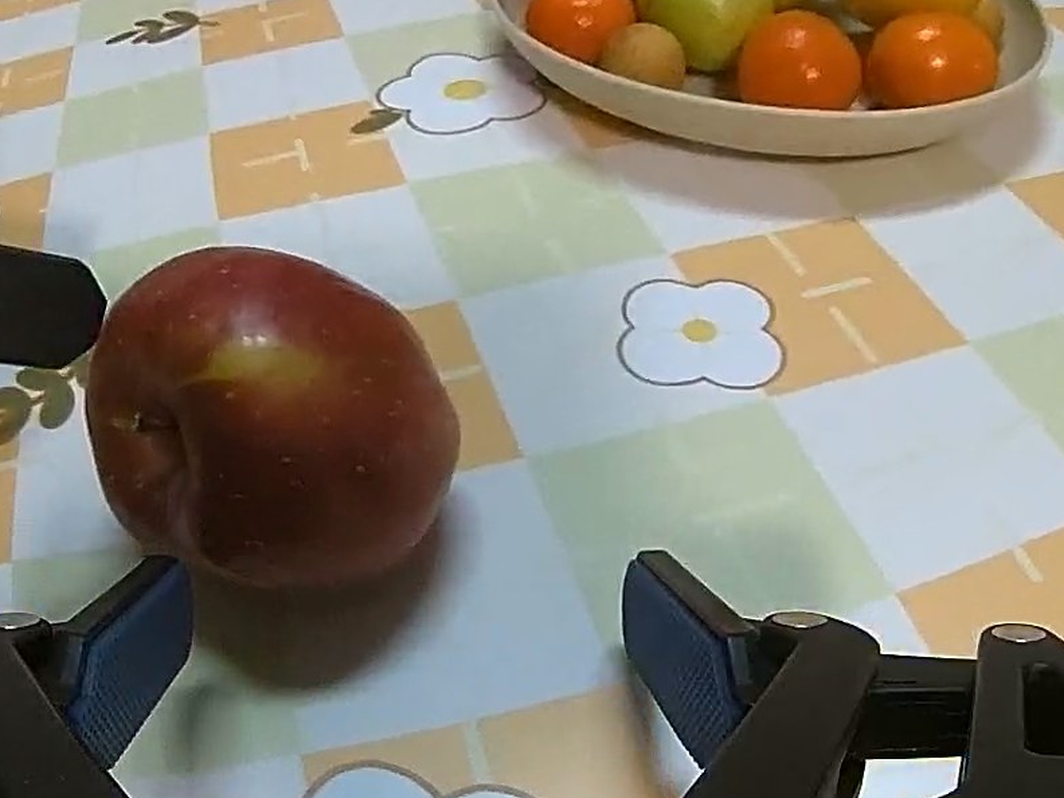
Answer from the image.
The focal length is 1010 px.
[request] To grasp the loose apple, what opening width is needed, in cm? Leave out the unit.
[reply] 6.6
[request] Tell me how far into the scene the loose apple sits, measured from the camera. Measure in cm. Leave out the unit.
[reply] 15.4
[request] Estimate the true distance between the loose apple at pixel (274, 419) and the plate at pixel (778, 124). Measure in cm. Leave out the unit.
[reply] 16.6
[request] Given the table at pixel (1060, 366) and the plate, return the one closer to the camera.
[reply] table
